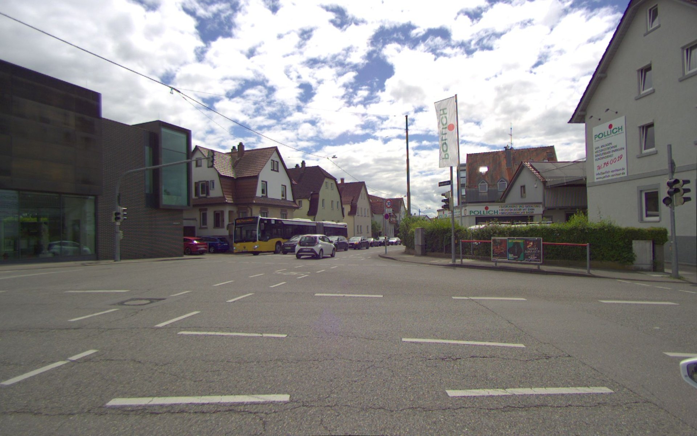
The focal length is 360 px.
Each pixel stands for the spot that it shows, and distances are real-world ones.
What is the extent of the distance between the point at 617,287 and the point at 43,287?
14280 mm

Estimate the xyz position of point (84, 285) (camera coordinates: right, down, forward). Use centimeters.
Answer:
(-659, 155, 883)

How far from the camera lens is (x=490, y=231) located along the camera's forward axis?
642 inches

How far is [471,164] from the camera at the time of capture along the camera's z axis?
177 ft

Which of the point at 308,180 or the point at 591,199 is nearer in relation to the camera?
the point at 591,199

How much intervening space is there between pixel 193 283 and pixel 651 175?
67.2 ft

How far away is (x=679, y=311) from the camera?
6.24 metres

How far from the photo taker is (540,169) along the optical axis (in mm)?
25947

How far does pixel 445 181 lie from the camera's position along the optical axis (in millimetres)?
16740

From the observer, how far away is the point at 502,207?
85.2ft

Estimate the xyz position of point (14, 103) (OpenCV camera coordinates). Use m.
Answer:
(-17.15, -5.71, 18.21)

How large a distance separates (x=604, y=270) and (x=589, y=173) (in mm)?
11027

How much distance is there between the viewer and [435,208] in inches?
1277

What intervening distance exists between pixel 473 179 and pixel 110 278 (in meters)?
48.6

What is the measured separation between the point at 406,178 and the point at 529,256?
57.4 ft

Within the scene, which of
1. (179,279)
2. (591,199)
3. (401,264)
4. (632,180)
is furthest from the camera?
(591,199)

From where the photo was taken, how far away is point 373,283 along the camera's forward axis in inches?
369

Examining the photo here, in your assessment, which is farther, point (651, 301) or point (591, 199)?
point (591, 199)

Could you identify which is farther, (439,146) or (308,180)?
(308,180)

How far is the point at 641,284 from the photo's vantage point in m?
9.68

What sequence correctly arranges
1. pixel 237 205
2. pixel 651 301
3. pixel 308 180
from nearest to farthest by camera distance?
1. pixel 651 301
2. pixel 237 205
3. pixel 308 180

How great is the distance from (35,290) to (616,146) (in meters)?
24.7

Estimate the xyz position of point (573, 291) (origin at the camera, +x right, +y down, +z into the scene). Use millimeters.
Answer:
(5161, 1570, 8289)
